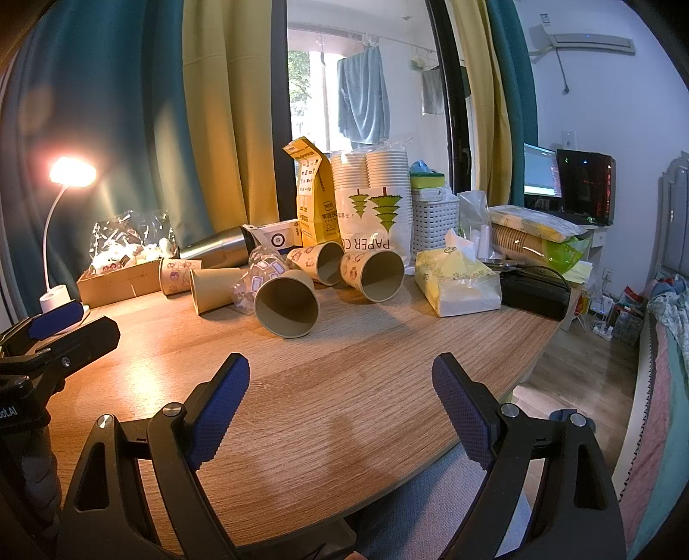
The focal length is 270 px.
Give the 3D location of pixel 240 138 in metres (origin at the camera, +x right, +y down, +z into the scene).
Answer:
(-0.224, -0.320, 0.499)

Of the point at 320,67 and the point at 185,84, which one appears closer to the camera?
the point at 185,84

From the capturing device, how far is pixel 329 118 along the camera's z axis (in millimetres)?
1595

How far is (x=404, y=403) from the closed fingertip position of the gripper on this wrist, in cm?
10.4

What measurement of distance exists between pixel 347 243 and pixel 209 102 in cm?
43.1

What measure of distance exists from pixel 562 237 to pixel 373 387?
0.377 m

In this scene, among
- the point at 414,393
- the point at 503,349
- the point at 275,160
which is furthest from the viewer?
the point at 275,160

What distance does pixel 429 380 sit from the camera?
0.710ft

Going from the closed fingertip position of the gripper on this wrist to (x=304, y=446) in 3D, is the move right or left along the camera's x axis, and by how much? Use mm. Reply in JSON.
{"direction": "left", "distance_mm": 27}

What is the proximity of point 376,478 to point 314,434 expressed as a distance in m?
0.058

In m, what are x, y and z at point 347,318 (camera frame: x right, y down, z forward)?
(0.008, 0.046, 0.332)

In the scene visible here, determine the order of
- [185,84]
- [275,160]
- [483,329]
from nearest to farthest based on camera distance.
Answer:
[483,329] → [185,84] → [275,160]

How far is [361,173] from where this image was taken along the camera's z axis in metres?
0.440

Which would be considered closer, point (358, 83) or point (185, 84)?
point (185, 84)

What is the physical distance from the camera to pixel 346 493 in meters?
0.127

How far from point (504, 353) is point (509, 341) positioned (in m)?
0.023

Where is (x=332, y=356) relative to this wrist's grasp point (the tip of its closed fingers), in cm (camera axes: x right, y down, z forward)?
(-1.0, 3.9, 13.6)

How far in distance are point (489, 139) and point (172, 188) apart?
117.2cm

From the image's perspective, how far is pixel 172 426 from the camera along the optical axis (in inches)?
2.39

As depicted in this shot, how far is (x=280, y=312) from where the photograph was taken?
316 millimetres

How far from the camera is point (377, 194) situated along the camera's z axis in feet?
1.386

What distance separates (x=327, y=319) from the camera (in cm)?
33.5

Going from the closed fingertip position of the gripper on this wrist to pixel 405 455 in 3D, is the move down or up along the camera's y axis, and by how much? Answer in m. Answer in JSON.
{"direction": "down", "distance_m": 0.081}

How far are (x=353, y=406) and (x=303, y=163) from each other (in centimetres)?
53.4

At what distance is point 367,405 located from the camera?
0.199 meters

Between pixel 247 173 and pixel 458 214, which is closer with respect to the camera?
pixel 458 214

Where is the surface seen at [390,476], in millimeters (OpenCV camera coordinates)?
(32, 125, 135)
